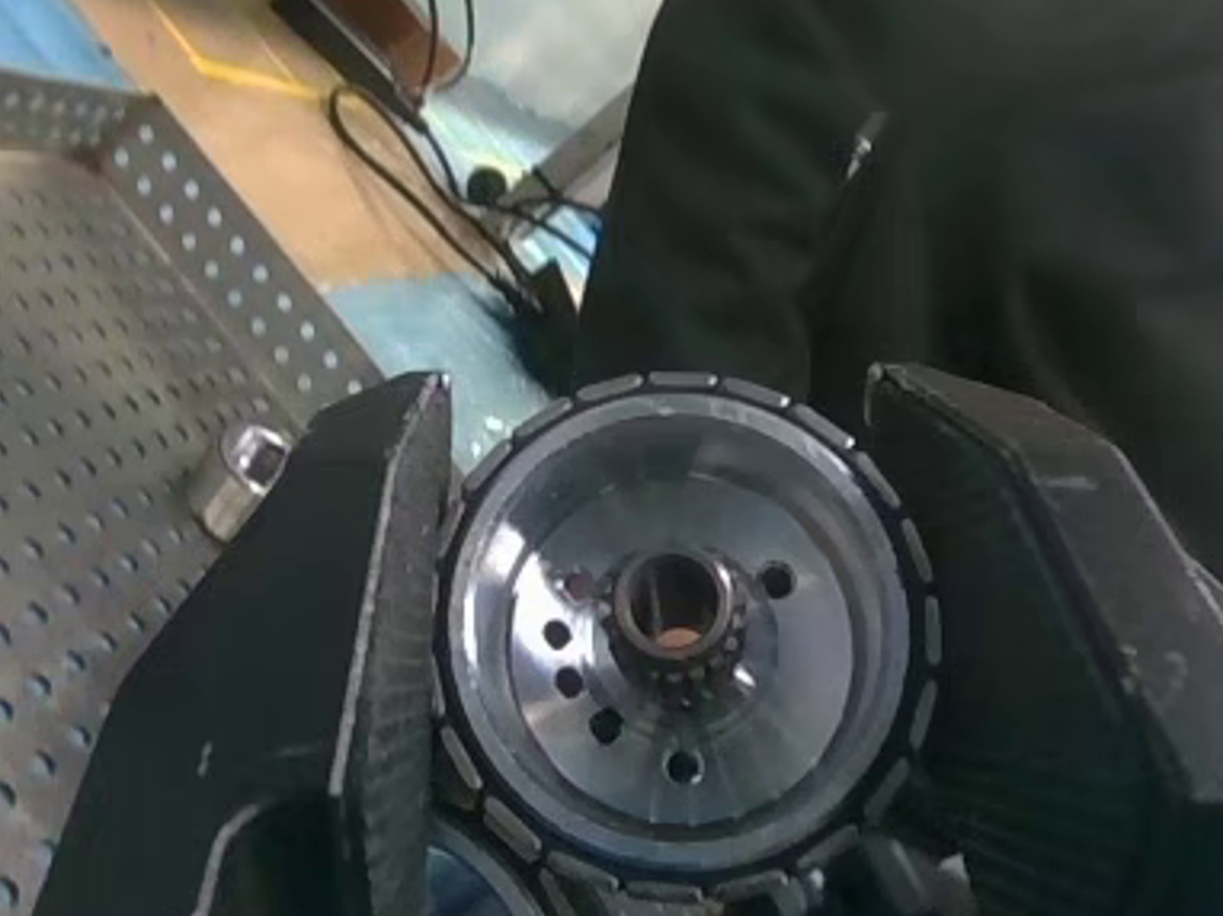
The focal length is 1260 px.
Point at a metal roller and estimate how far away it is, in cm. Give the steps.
Position in the image: (689, 642)
Endpoints: (688, 379), (688, 882)
Size in the image = 882 − 379 = 503 px
True size ≈ 3.6 cm
Depth = focal length × true size / size in the image = 1260 × 3.6 / 503 = 9.0 cm
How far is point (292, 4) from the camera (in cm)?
98.8
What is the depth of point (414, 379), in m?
0.104
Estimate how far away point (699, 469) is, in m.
0.099
